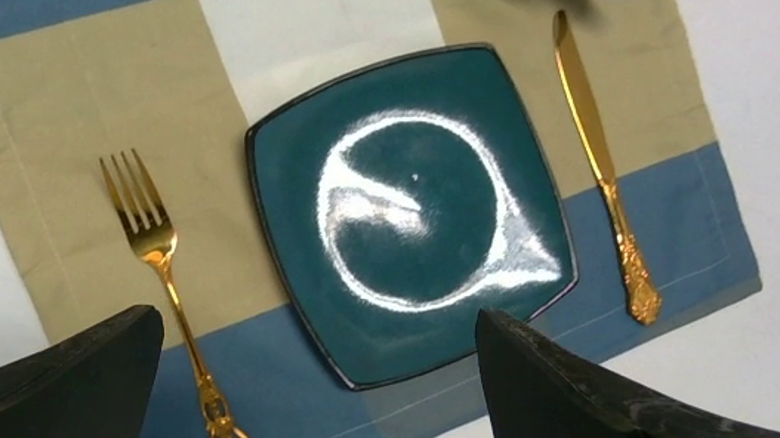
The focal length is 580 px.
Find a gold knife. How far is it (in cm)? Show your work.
Position in the image: (595, 154)
Edge pixels: (559, 10), (650, 324)
Span in the image = sqrt((650 - 559)^2 + (324 - 10)^2) = 327 px
Physical span: about 22.9 cm
Depth = focal length * physical span / span in the image = 580 * 22.9 / 327 = 40.6 cm
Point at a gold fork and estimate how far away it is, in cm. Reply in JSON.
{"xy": [145, 215], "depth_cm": 33.8}
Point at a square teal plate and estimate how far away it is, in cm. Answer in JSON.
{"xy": [415, 215], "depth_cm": 35.5}
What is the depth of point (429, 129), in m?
0.35
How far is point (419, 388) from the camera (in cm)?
37.5
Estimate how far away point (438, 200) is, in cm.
35.8
